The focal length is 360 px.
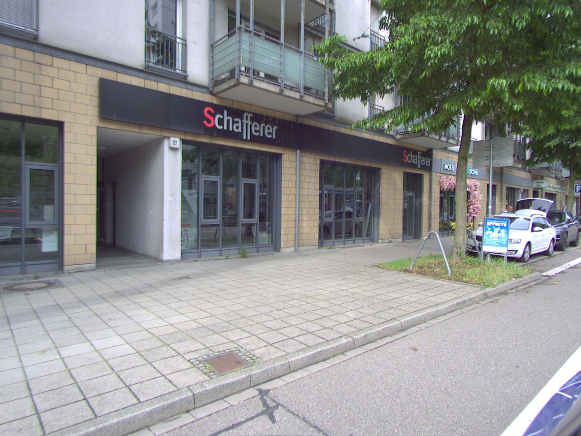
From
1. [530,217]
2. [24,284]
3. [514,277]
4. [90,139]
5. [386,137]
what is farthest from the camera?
[386,137]

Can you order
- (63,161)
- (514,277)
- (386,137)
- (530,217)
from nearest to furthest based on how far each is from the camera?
1. (63,161)
2. (514,277)
3. (530,217)
4. (386,137)

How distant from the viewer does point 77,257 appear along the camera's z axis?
7.32 meters

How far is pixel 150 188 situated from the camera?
9.27m

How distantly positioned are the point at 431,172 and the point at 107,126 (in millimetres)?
14329

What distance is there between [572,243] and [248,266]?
17.4 m

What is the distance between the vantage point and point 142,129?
8.14 metres

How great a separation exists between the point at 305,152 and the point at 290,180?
108 cm

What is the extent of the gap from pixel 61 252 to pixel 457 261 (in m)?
8.83

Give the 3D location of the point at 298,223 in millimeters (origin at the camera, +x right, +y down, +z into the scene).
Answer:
(244, 173, 11379)

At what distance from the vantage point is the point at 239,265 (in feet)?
28.0

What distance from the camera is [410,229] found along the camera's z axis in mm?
18361

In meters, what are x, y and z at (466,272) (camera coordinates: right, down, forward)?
(3.97, 1.19, 8.33)

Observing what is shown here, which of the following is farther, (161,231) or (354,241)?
(354,241)

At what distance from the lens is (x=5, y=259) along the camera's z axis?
22.3 feet

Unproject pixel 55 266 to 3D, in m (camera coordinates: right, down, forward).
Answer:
(-4.93, 0.98, 7.39)

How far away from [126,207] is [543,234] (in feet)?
44.5

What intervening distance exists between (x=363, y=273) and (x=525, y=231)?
700 cm

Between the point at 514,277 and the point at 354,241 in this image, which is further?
the point at 354,241

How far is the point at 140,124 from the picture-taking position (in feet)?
26.5

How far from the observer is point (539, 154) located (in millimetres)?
22848

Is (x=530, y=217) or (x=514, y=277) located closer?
(x=514, y=277)

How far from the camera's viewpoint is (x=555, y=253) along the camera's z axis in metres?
13.7
